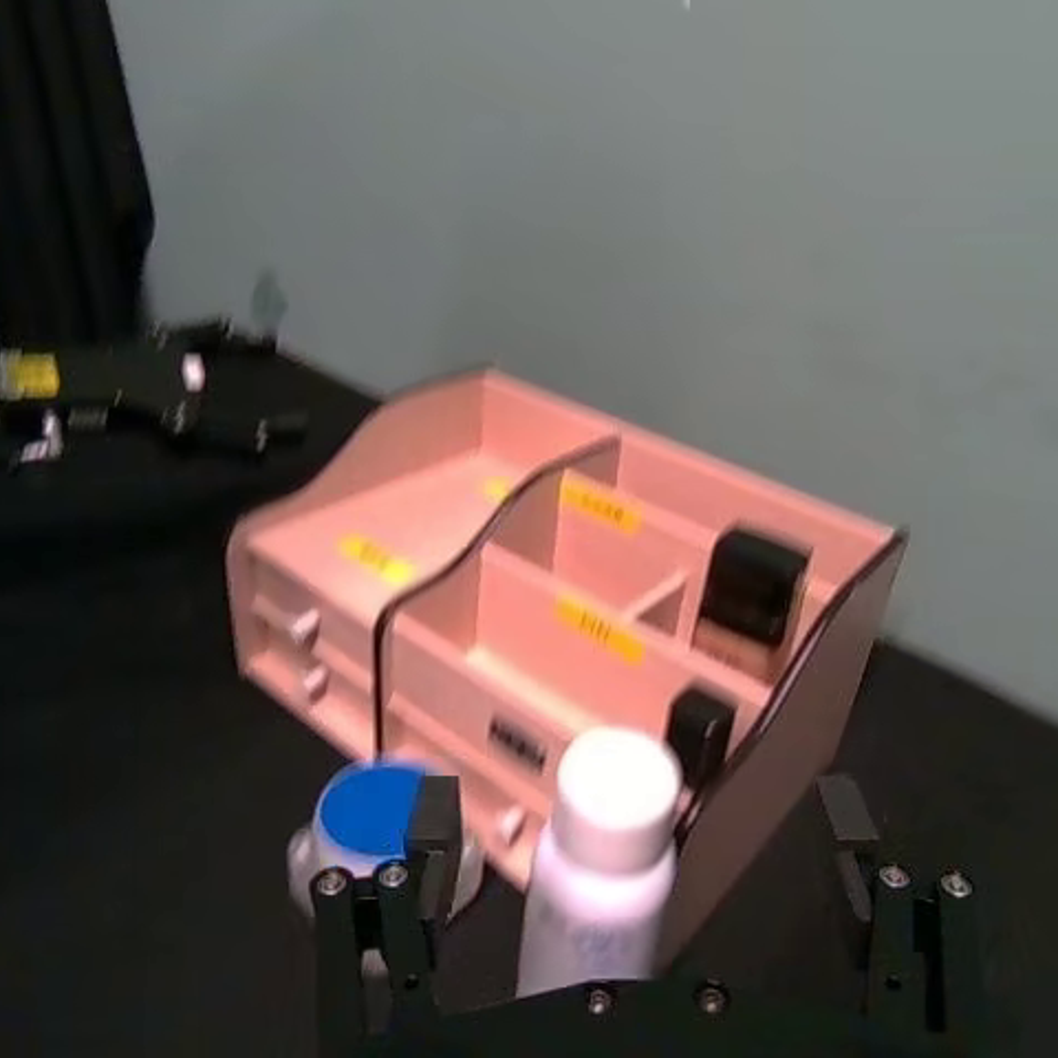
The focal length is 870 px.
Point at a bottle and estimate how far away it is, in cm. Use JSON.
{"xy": [605, 860], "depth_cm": 24.5}
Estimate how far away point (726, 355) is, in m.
0.60
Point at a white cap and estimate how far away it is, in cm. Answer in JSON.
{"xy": [618, 781], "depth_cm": 24.8}
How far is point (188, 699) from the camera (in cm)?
45.4
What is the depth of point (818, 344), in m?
0.56
